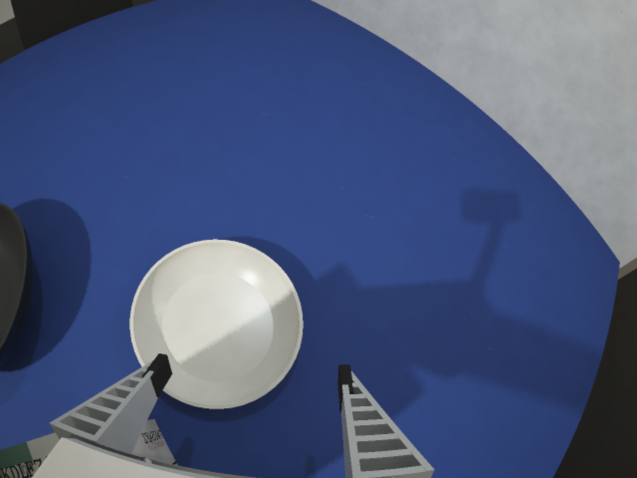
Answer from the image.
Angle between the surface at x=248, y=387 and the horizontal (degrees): 42
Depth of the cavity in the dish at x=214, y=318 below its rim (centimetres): 2.2
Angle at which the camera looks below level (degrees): 58
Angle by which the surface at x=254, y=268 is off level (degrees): 42
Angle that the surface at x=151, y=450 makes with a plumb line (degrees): 0
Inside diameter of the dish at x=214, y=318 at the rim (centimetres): 13.7
